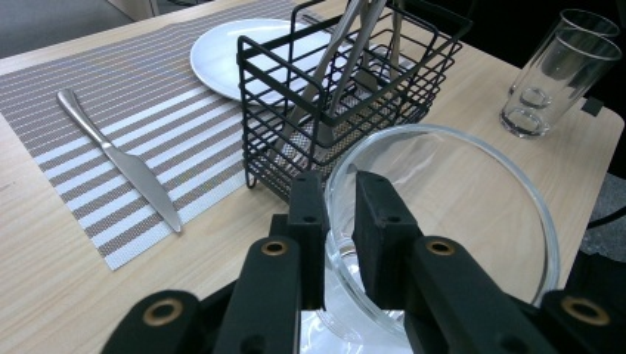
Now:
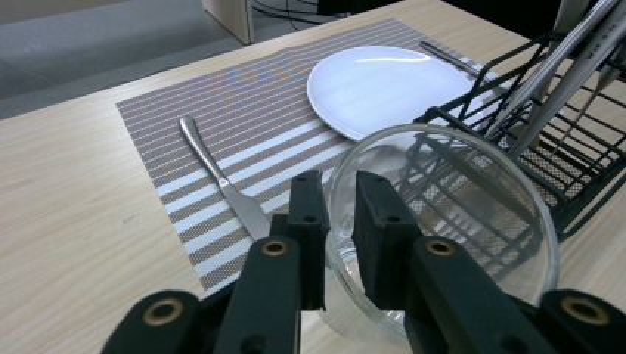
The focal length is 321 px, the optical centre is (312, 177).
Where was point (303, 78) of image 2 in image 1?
[189, 50]
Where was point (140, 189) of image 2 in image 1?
[16, 160]
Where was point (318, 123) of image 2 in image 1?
[203, 88]
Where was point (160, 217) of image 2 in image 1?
[39, 183]
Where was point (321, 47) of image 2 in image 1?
[208, 22]
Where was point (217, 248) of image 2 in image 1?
[102, 202]
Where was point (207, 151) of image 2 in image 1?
[90, 120]
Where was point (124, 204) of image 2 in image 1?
out of view
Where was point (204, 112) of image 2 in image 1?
[86, 86]
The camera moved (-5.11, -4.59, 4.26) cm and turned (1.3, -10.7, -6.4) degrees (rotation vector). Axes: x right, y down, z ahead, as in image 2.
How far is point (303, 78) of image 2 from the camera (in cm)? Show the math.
In image 1: (189, 50)
Lens distortion: small
Without the rotation = (189, 50) rotated by (-1.3, 10.7, 6.4) degrees = (268, 55)
Disparity in x = 268 - 303 = -35 px
Pixels from centre = 268 - 312 = -44 px
Depth = (focal length * move right - pixels from centre * move ahead) / disparity = (321 * (-5.11) - (-44) * 4.26) / (-35) = (-1640.31 - (-187.44)) / (-35) = -1452.87 / (-35) = 41.5 cm
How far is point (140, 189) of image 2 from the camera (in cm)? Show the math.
In image 1: (16, 160)
Lens distortion: small
Without the rotation = (16, 160) rotated by (-1.3, 10.7, 6.4) degrees = (115, 144)
Disparity in y = 144 - 189 = -45 px
Pixels from centre = 144 - 177 = -33 px
Depth = (focal length * move down - pixels from centre * move ahead) / disparity = (321 * (-4.59) - (-33) * 4.26) / (-45) = (-1473.39 - (-140.58)) / (-45) = -1332.81 / (-45) = 29.6 cm
